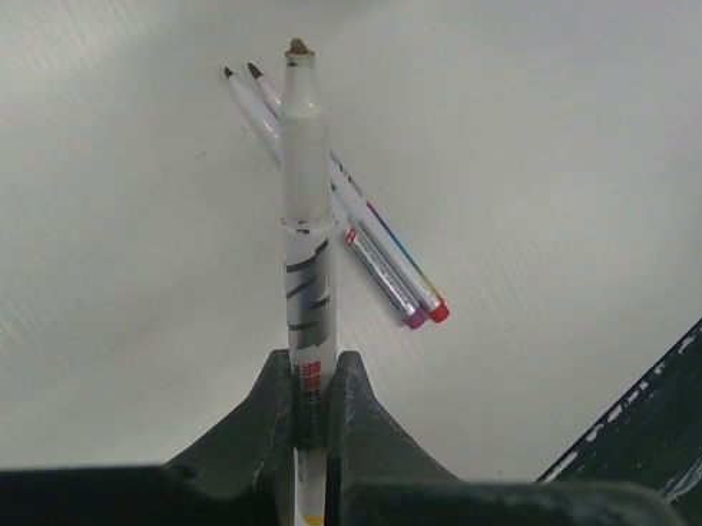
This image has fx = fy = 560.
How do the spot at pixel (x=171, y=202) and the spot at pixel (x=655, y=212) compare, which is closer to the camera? spot at pixel (x=171, y=202)
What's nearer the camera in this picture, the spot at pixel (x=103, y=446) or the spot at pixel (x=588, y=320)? spot at pixel (x=103, y=446)
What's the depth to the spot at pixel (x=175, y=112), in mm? 211
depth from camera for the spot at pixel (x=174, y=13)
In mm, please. 212
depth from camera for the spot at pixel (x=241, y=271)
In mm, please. 220
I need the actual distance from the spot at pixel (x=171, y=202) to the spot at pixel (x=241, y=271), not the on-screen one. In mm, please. 37
